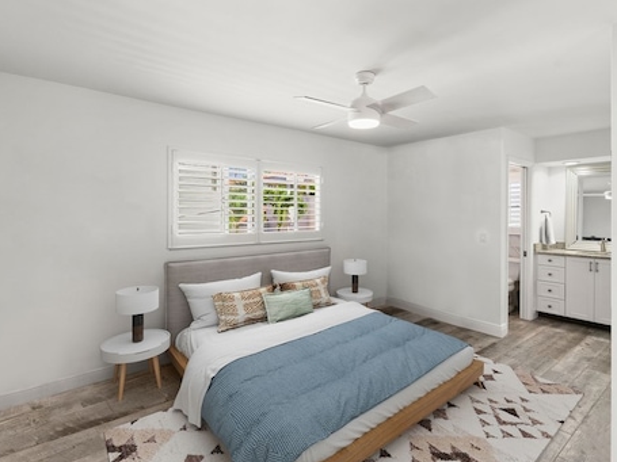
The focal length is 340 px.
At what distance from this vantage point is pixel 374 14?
5.92ft

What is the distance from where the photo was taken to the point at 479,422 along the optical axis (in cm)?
259

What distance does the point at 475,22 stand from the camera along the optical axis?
1.87 m

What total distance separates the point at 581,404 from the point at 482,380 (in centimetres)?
73

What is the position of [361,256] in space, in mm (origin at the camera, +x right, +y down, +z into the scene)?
(837, 381, 5304)

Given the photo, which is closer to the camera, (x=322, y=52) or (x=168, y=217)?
(x=322, y=52)

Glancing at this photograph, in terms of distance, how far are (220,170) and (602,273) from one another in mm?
5033

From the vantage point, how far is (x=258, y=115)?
383 cm

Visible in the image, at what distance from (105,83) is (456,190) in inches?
165

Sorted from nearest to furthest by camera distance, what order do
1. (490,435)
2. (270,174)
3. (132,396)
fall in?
(490,435) < (132,396) < (270,174)

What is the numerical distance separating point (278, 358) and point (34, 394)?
2119mm

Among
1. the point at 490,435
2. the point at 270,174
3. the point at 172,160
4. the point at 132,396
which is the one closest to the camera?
the point at 490,435

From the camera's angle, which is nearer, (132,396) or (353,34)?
(353,34)

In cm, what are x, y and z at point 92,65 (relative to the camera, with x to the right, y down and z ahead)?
(-163, -126, 259)

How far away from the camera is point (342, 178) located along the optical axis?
5.01m

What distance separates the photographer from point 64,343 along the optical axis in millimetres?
3124

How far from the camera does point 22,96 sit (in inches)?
111

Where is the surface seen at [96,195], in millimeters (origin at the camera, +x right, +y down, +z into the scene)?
(-1925, -336, 3195)

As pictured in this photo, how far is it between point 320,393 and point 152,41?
8.18 feet

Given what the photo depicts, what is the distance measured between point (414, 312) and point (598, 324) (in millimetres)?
2374

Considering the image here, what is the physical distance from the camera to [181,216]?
12.0ft

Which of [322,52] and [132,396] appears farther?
[132,396]

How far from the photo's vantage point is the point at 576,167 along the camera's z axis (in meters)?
4.84
